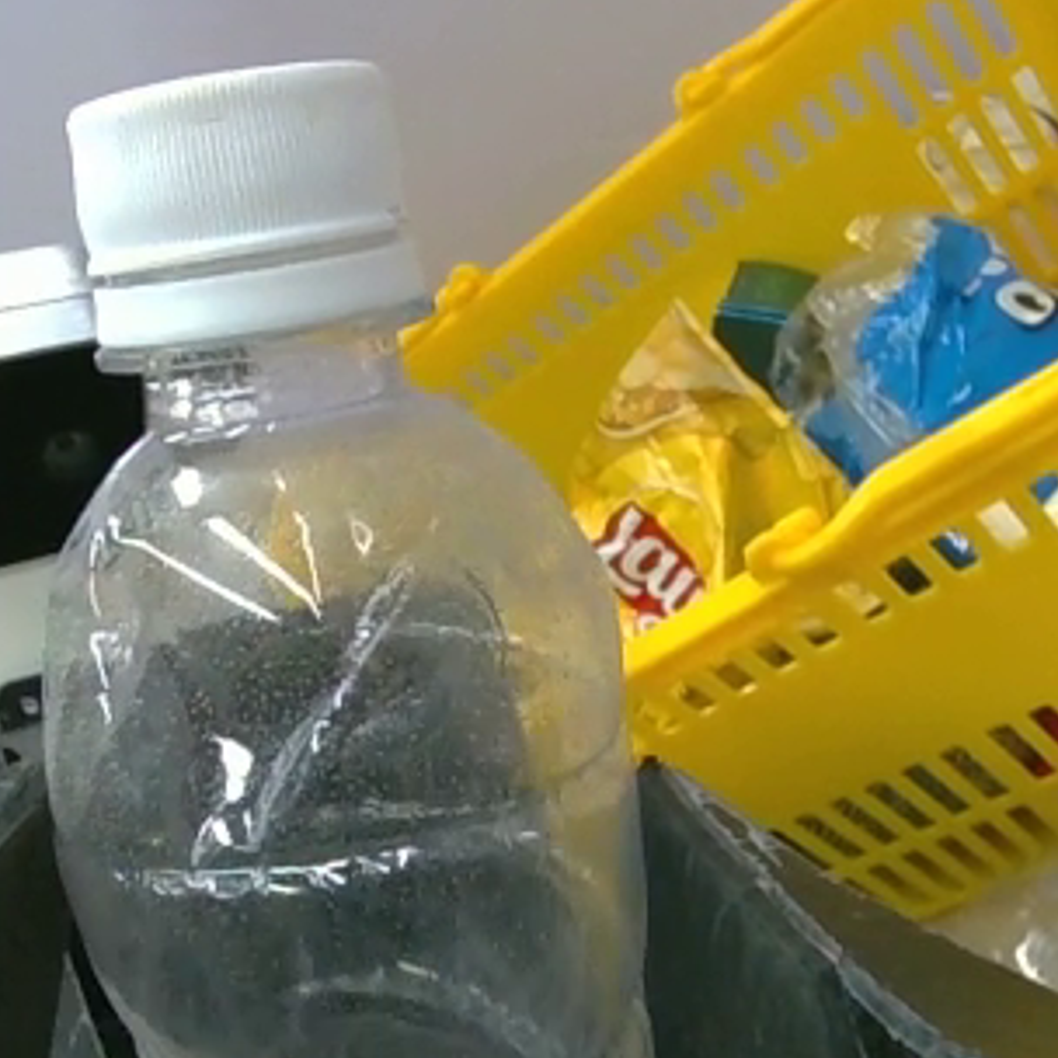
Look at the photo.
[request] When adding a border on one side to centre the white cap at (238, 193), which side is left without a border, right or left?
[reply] Right.
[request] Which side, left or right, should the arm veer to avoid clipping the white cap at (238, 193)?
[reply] Right.
